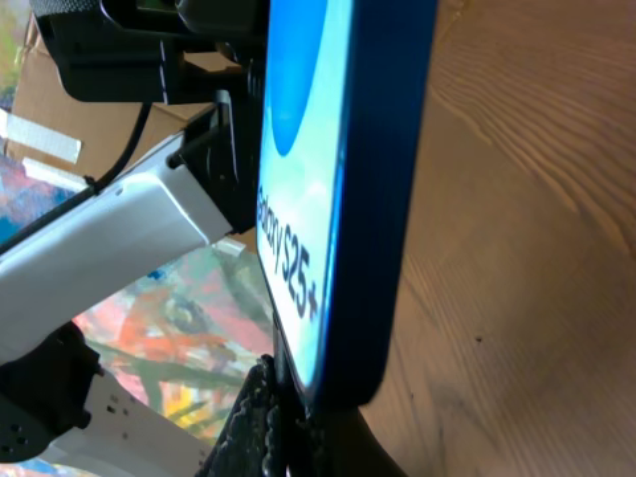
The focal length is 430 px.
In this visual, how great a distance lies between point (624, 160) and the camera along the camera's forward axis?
38.7cm

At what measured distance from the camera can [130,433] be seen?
1.084 ft

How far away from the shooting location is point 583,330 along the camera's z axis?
36.2cm

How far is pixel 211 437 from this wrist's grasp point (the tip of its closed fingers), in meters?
1.37

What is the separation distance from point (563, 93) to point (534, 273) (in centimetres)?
20.1

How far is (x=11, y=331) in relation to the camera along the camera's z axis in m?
0.24

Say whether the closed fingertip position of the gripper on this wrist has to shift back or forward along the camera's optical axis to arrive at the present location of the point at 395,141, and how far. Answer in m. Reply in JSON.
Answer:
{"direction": "back", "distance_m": 0.054}

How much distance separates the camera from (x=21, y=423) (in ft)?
0.85

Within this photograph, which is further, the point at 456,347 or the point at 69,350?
the point at 456,347

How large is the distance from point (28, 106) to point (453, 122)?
2.337 feet

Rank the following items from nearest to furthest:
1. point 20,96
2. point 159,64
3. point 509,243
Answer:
point 159,64, point 509,243, point 20,96

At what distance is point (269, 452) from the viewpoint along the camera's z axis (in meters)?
0.06

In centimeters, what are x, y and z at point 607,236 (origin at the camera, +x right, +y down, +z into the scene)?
(23.7, -0.2, 37.5)

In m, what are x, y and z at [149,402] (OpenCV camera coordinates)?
(-0.484, 0.468, 1.189)

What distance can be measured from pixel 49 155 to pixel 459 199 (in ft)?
2.36

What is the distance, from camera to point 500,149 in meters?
0.52

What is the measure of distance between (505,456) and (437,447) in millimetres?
77

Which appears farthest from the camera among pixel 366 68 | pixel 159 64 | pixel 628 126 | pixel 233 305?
pixel 233 305

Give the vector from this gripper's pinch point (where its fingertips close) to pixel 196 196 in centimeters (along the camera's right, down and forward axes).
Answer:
(-5.5, -5.6, 12.5)

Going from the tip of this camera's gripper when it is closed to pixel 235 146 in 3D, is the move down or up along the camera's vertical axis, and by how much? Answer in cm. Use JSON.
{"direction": "up", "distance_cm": 7.9}

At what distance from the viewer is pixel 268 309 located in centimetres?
106.7

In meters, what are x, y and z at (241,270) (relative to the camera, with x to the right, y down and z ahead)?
(-0.179, 0.075, 0.991)

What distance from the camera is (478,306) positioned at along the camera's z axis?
0.46 metres

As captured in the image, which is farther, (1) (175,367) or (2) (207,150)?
(1) (175,367)

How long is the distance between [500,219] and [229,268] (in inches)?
25.51

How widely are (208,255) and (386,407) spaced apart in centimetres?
57.1

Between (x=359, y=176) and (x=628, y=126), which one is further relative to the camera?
(x=628, y=126)
